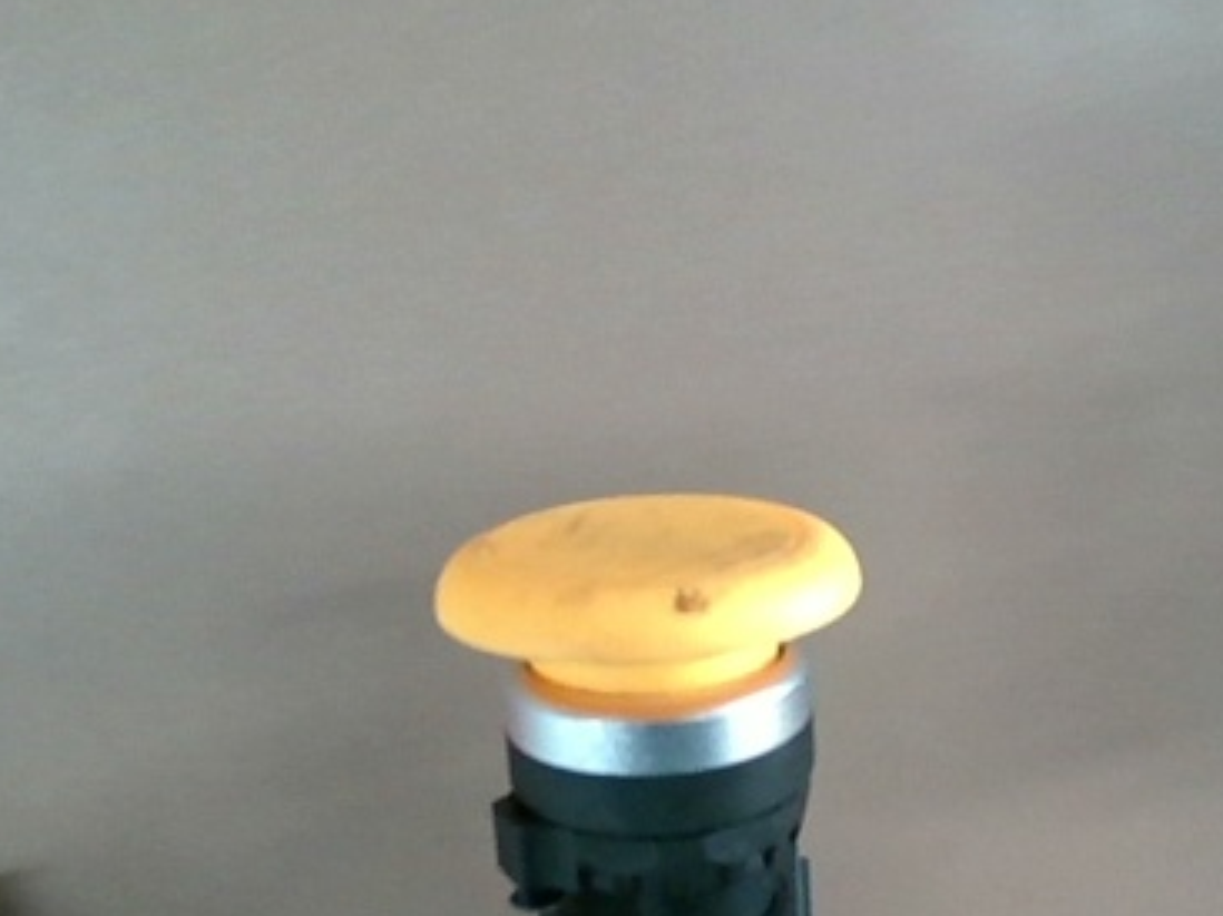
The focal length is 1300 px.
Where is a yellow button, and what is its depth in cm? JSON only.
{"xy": [613, 593], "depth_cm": 11.0}
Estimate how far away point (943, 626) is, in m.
0.241
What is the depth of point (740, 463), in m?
0.231
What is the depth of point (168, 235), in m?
0.215
